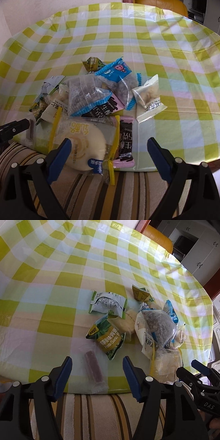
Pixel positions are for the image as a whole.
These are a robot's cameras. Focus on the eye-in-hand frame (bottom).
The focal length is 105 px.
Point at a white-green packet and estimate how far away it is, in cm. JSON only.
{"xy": [107, 304], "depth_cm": 17.0}
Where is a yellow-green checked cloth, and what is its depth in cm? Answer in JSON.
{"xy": [33, 291], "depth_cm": 16.7}
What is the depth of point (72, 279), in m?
0.211
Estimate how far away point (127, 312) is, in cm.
19.0
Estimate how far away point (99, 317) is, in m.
0.186
